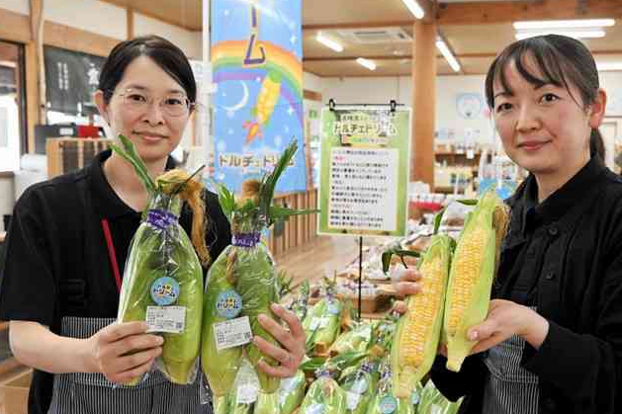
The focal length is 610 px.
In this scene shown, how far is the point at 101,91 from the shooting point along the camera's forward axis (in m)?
1.46

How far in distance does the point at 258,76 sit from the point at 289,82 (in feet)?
0.60

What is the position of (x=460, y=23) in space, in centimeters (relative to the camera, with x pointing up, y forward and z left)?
(295, 963, -239)

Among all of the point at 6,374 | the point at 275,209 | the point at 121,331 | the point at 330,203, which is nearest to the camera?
the point at 121,331

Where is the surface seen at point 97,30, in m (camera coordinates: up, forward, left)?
(2.64, 9.19, 3.18)

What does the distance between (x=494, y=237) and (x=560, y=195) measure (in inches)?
7.1

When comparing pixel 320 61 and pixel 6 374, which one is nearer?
pixel 6 374

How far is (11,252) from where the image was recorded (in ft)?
4.31

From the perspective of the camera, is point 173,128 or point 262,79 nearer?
point 173,128

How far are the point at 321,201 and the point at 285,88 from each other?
63cm

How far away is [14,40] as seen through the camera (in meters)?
7.75

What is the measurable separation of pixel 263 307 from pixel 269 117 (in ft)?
6.29

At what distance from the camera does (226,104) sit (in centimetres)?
296

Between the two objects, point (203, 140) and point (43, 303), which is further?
point (203, 140)

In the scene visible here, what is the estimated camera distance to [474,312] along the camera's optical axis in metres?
1.06

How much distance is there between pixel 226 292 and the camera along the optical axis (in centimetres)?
116

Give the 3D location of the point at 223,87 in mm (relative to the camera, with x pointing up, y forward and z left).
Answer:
(578, 2953, 419)

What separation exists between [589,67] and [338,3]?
8.72 m

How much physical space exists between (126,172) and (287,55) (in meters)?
1.77

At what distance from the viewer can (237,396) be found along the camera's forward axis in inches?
82.2

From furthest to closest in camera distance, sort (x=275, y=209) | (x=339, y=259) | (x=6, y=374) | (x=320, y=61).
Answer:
(x=320, y=61)
(x=339, y=259)
(x=6, y=374)
(x=275, y=209)

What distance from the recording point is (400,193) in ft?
9.03

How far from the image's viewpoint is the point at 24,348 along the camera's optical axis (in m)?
1.27
